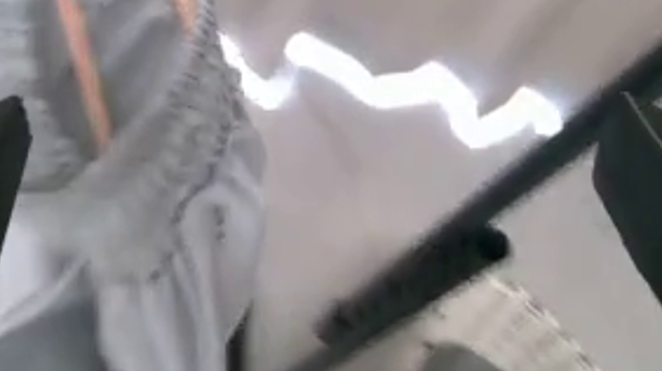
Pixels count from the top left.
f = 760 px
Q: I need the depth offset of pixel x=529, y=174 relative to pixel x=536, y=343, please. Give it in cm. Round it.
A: about -44 centimetres
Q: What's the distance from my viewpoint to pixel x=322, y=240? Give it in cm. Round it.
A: about 126 centimetres
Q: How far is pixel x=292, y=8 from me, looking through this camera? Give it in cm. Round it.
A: about 120 centimetres
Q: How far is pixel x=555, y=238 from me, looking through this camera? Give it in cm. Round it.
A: about 146 centimetres
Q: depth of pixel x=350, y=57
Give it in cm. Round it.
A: about 134 centimetres
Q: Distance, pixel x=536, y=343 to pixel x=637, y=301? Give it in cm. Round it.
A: about 67 centimetres
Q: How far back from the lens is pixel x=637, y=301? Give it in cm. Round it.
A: about 147 centimetres
